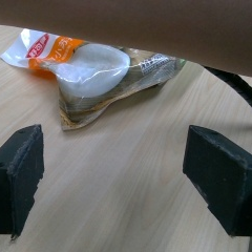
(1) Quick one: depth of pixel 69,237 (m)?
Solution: about 0.159 m
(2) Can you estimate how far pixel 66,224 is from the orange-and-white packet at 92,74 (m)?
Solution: about 0.149 m
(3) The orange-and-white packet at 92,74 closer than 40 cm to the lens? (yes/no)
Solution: yes
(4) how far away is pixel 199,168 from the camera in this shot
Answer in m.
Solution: about 0.099 m
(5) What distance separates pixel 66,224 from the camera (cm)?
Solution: about 16.5 cm
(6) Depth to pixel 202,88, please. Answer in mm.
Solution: about 298 mm
